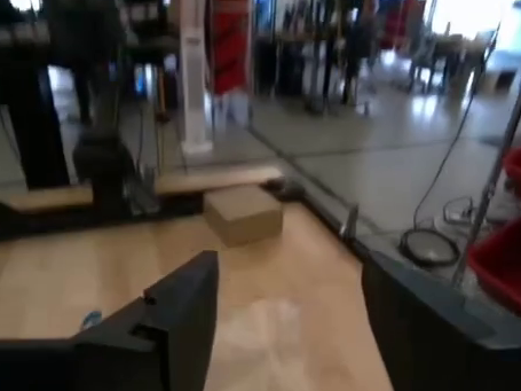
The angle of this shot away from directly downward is 63°.
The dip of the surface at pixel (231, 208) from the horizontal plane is 2°.
